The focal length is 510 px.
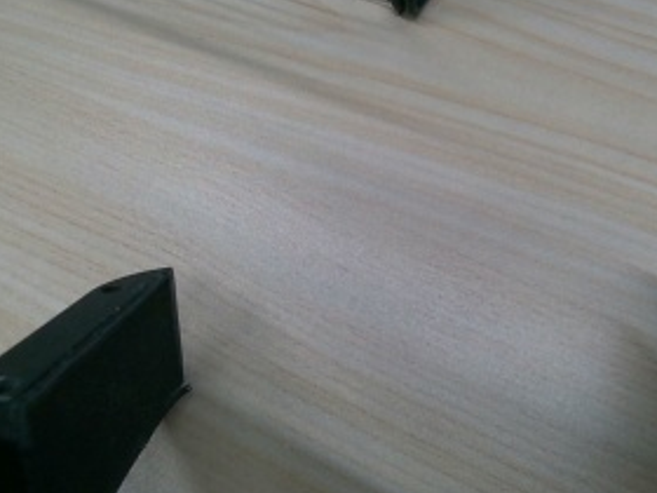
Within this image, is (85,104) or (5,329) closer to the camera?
(5,329)

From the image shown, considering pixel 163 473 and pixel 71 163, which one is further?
pixel 71 163

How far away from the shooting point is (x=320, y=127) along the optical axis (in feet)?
0.411

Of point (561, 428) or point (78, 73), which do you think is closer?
point (561, 428)

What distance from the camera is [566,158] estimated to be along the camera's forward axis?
0.378 feet

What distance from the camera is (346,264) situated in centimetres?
10.9

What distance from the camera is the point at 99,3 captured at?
152 mm

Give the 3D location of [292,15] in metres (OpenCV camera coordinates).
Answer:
(-0.010, -0.065, 0.144)

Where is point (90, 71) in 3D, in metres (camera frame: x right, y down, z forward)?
(-0.062, -0.046, 0.140)

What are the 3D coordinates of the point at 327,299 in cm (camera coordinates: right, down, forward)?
(0.0, 1.1, 10.5)

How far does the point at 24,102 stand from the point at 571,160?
0.137m

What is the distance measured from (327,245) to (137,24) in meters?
0.089

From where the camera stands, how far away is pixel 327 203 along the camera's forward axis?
11.6cm

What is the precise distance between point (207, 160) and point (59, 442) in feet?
0.257

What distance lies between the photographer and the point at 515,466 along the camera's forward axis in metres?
0.088

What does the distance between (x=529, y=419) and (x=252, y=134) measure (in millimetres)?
88

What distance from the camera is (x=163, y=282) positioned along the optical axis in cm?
7.8

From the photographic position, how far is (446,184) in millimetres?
115

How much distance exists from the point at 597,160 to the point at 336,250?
6.5cm

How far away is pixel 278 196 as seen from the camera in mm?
118

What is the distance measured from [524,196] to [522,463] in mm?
57
